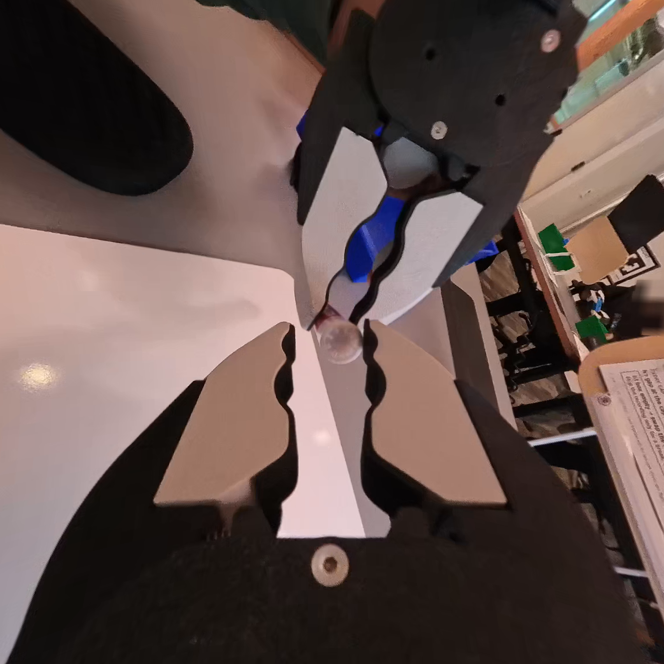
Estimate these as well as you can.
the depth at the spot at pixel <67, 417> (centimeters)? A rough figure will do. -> 16 centimeters
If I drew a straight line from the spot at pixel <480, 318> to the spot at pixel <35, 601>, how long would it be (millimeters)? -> 714 millimeters
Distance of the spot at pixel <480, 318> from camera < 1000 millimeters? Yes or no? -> yes
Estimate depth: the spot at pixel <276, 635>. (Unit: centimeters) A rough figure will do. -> 4 centimeters
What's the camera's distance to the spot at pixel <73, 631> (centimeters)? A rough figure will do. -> 4 centimeters
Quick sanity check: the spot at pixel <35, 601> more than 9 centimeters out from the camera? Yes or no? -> no
